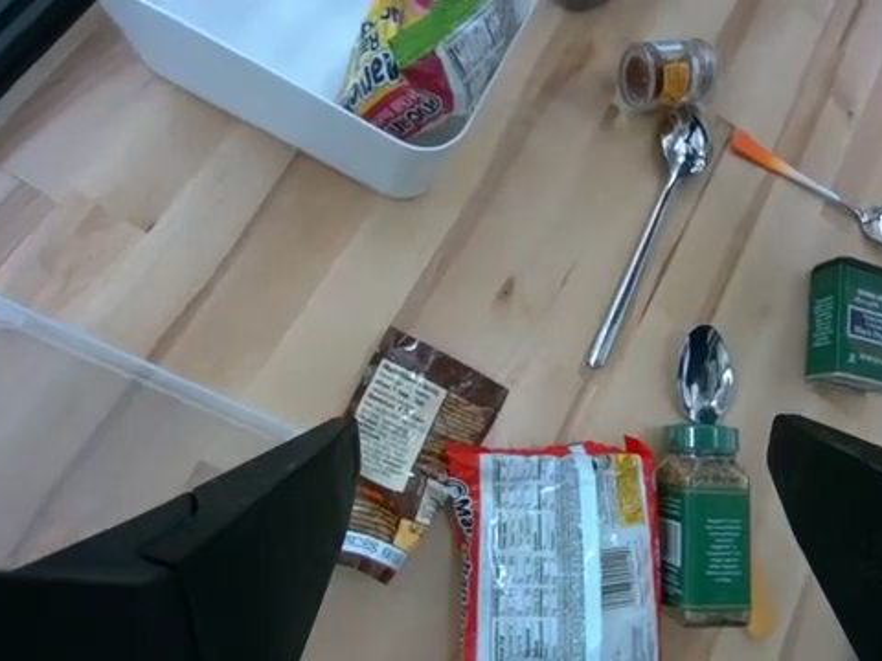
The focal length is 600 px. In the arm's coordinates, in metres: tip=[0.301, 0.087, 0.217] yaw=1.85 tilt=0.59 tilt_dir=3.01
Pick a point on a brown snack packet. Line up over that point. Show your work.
Brown snack packet: pixel (401, 441)
Going straight down, the gripper lands at: (428, 446)
Gap right in the picture ≈ -0.015 m
Gap up in the picture ≈ 0.002 m
Picture right, in the arm's axes = (cos(yaw), sin(yaw)) = (cos(1.85), sin(1.85)) = (-0.276, 0.961)
Picture up, in the arm's axes = (-sin(yaw), cos(yaw)) = (-0.961, -0.276)
Move = gap right × picture right + gap up × picture up = -0.015 × (-0.276, 0.961) + 0.002 × (-0.961, -0.276) = (0.002, -0.015) m
Target = tip + move = (0.301, 0.087) + (0.002, -0.015) = (0.303, 0.072) m
Distance to move = √(0.002² + (-0.015)²) = 0.015 m
Lined up before moving (within 0.02 m)? 0.015 < 0.02, so yes
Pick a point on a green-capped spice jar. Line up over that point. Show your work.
Green-capped spice jar: pixel (708, 524)
Going straight down, the gripper lands at: (428, 446)
Gap right in the picture ≈ 0.148 m
Gap up in the picture ≈ -0.042 m
Picture right, in the arm's axes = (cos(yaw), sin(yaw)) = (cos(1.85), sin(1.85)) = (-0.276, 0.961)
Picture up, in the arm's axes = (-sin(yaw), cos(yaw)) = (-0.961, -0.276)
Move = gap right × picture right + gap up × picture up = 0.148 × (-0.276, 0.961) + (-0.042) × (-0.961, -0.276) = (0.000, 0.154) m
Target = tip + move = (0.301, 0.087) + (0.000, 0.154) = (0.301, 0.241) m
Distance to move = √(0.000² + 0.154²) = 0.154 m
Lined up before moving (within 0.02 m)? 0.154 ≥ 0.02, so no
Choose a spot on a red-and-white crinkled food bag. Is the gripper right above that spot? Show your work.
Red-and-white crinkled food bag: pixel (554, 553)
Going straight down, the gripper lands at: (428, 446)
Gap right in the picture ≈ 0.062 m
Gap up in the picture ≈ -0.054 m
Picture right, in the arm's axes = (cos(yaw), sin(yaw)) = (cos(1.85), sin(1.85)) = (-0.276, 0.961)
Picture up, in the arm's axes = (-sin(yaw), cos(yaw)) = (-0.961, -0.276)
Move = gap right × picture right + gap up × picture up = 0.062 × (-0.276, 0.961) + (-0.054) × (-0.961, -0.276) = (0.035, 0.074) m
Target = tip + move = (0.301, 0.087) + (0.035, 0.074) = (0.336, 0.161) m
Distance to move = √(0.035² + 0.074²) = 0.082 m
Lined up (within 0.02 m)? 0.082 ≥ 0.02, so no
